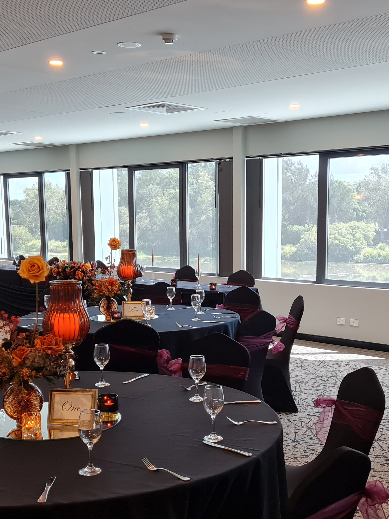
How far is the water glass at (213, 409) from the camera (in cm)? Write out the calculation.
Edge pixels: (213, 384), (213, 442)
Actual size ≈ 21.2 cm
Size in the image = 442 − 384 = 58 px
Focal length ≈ 730 px
Depth = focal length × actual size / size in the image = 730 × 21.2 / 58 = 266.8 cm
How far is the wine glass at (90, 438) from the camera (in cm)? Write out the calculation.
Edge pixels: (90, 409), (90, 476)
Actual size ≈ 21.5 cm
Size in the image = 476 − 409 = 67 px
Depth = focal length × actual size / size in the image = 730 × 21.5 / 67 = 234.3 cm
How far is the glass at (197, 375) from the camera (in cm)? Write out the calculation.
Edge pixels: (198, 354), (195, 402)
Actual size ≈ 21.3 cm
Size in the image = √((198 − 195)² + (402 − 354)²) = 48 px
Depth = focal length × actual size / size in the image = 730 × 21.3 / 48 = 323.9 cm
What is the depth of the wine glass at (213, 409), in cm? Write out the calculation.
Edge pixels: (213, 384), (213, 442)
Actual size ≈ 21.2 cm
Size in the image = 442 − 384 = 58 px
Depth = focal length × actual size / size in the image = 730 × 21.2 / 58 = 266.8 cm
